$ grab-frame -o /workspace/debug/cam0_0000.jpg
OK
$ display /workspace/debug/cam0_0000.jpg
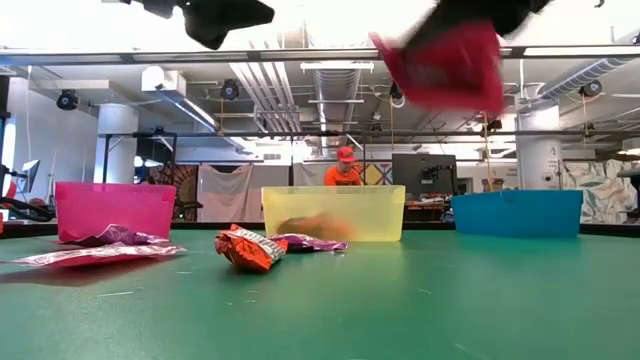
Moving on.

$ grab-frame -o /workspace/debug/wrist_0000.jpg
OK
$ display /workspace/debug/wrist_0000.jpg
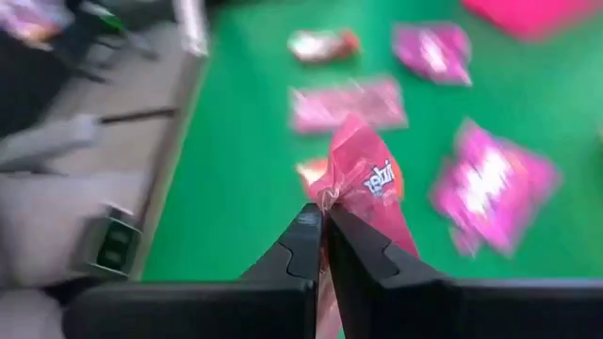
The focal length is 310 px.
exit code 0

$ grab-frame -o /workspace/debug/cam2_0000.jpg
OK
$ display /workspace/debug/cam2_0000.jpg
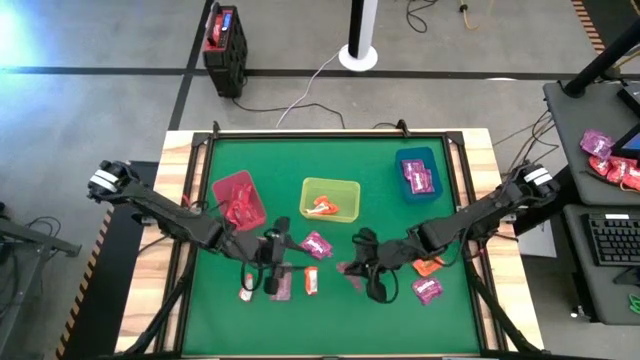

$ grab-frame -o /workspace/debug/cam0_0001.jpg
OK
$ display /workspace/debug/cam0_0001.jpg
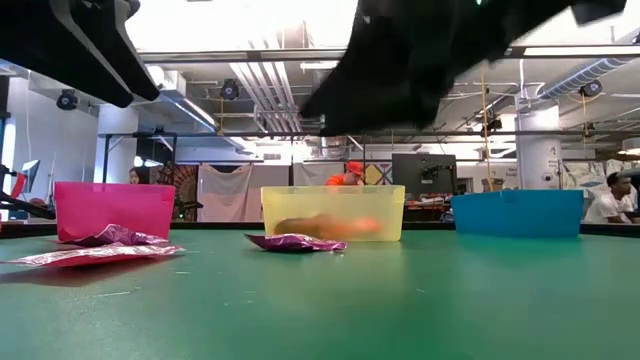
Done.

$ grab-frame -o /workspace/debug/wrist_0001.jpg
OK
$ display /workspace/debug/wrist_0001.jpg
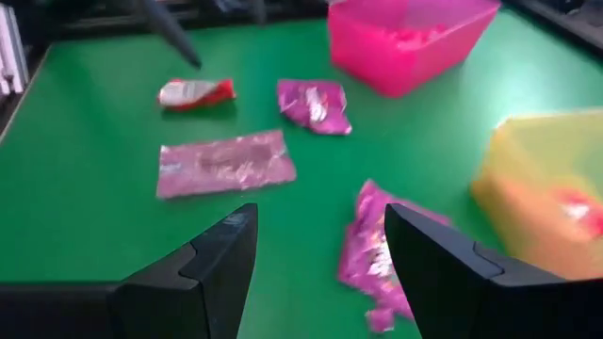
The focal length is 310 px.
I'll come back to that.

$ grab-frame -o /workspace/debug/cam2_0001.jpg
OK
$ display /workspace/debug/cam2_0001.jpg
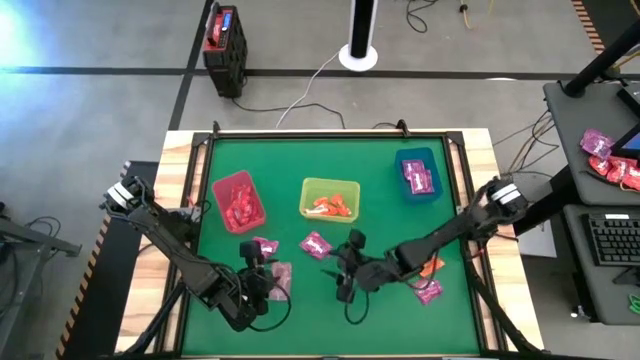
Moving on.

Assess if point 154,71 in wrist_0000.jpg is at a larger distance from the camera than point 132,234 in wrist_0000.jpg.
yes

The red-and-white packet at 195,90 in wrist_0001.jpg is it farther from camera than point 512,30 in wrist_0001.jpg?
no

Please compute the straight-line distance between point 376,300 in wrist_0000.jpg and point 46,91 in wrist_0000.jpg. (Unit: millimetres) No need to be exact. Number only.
2502

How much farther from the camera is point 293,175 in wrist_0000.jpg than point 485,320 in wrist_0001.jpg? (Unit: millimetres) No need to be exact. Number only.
234

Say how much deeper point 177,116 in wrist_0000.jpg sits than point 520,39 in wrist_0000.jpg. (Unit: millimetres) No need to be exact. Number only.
76

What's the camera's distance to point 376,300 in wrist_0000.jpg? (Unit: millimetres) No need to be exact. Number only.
61

